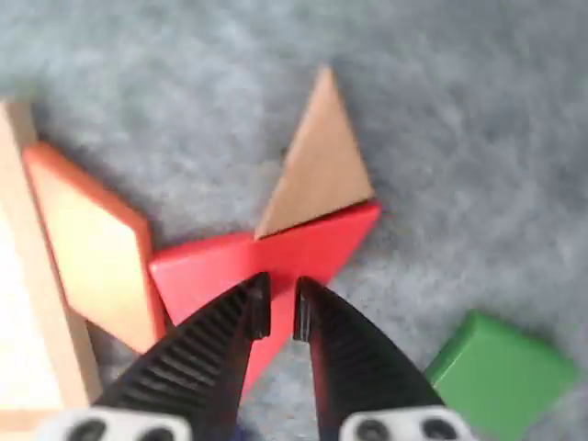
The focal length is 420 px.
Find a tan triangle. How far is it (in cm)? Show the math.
Pixel: (317, 169)
Edges: (288, 151), (371, 184)
Apparent size = sqrt((371 - 288)**2 + (184 - 151)**2) = 89 px
True size ~ 2.3 cm
Distance = focal length * true size / apparent size = 420 * 2.3 / 89 = 10.9 cm
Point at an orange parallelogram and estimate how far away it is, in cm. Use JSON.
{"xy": [93, 249], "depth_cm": 11.6}
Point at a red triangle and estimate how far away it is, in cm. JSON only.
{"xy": [312, 243], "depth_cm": 11.7}
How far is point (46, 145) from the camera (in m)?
0.11
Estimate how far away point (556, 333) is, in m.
0.13
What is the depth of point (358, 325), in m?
0.10
